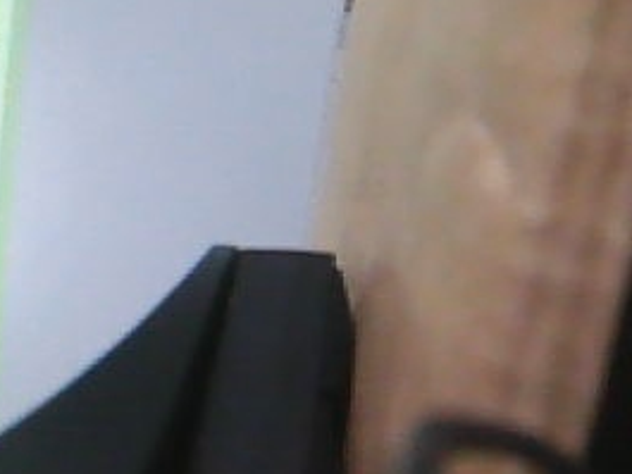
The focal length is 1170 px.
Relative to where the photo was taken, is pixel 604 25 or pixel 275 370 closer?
pixel 604 25

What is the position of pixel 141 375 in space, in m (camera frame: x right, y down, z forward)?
(-0.013, 0.010, 0.092)

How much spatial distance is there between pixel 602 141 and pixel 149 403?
4.0cm

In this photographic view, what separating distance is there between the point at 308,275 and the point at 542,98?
0.048 metres

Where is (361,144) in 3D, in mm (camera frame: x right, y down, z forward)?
(5, -10, 131)

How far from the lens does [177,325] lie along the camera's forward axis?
100mm

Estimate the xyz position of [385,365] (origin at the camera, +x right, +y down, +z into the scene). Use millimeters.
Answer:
(5, 9, 88)

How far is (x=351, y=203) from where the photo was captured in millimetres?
131

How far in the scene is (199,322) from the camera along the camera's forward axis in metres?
0.100

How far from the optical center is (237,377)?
9.5 cm

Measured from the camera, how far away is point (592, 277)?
64 mm

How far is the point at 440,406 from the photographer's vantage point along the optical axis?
0.237ft

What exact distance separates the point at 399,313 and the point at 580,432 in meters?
0.023

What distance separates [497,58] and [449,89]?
0.44 inches

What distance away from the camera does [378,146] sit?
114 mm

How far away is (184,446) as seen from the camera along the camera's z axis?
0.087 metres

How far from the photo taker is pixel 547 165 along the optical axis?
64 mm

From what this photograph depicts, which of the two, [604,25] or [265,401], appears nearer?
[604,25]
